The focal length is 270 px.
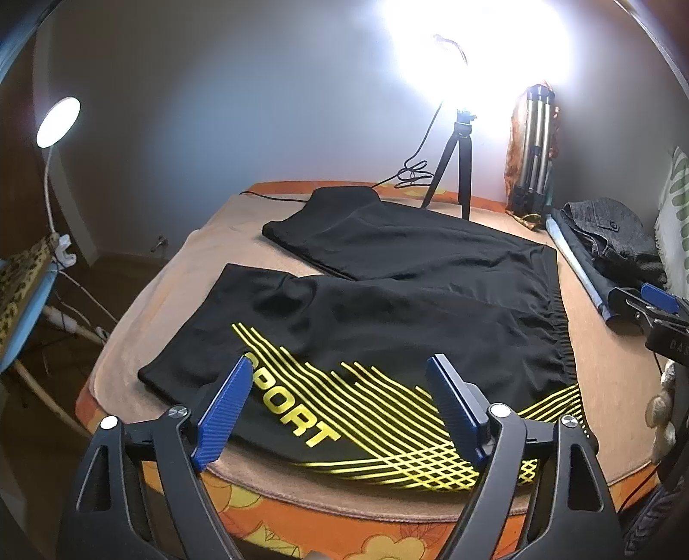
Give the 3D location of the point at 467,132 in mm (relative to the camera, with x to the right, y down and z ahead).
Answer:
(203, -242, 336)

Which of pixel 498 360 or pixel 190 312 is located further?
pixel 190 312

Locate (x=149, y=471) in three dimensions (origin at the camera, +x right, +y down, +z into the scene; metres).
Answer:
(-0.167, 0.163, 0.143)

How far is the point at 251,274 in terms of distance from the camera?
313 millimetres

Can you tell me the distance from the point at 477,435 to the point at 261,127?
664 millimetres

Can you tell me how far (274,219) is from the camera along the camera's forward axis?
0.44m

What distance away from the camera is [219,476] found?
0.15 m

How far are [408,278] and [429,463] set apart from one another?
0.21m

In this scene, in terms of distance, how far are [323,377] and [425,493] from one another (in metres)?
0.13

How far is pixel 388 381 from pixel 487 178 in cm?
45.4

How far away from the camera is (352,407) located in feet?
0.64

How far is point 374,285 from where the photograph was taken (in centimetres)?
27.5

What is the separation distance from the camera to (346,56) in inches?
15.11

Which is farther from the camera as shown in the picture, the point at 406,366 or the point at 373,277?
the point at 373,277

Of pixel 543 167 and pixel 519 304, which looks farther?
pixel 543 167

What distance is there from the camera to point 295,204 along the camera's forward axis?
0.48m

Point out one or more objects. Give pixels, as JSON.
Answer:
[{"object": "desk lamp", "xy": [58, 122]}]

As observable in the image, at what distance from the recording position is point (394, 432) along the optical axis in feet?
0.58
